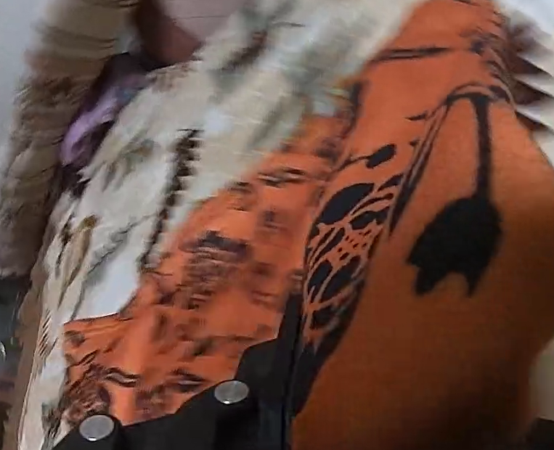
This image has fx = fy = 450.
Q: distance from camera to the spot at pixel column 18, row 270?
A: It's about 92 centimeters away.
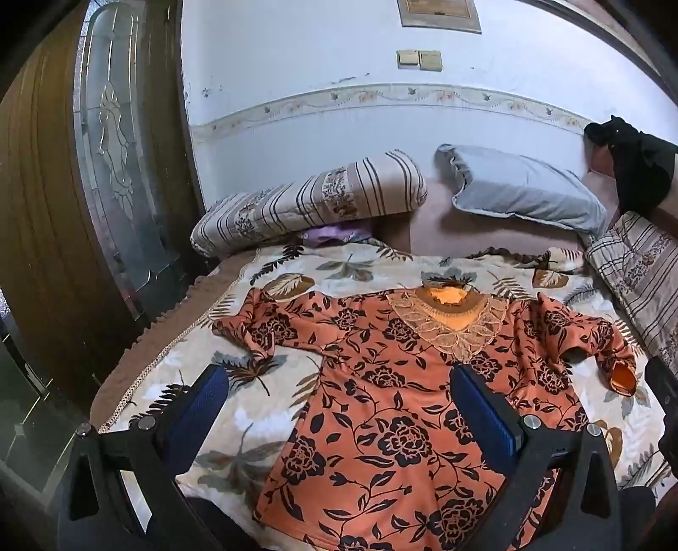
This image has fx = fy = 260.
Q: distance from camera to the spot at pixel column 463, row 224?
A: It's about 70 centimeters away.
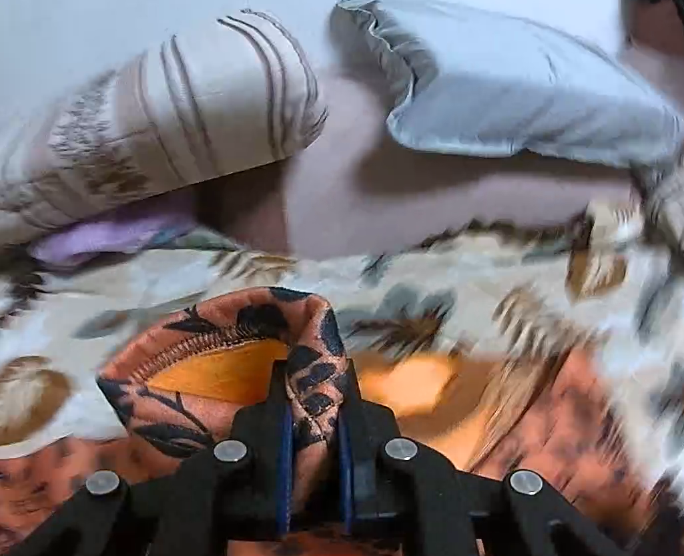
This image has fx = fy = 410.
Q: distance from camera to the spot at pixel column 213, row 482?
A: It's about 6 centimeters away.
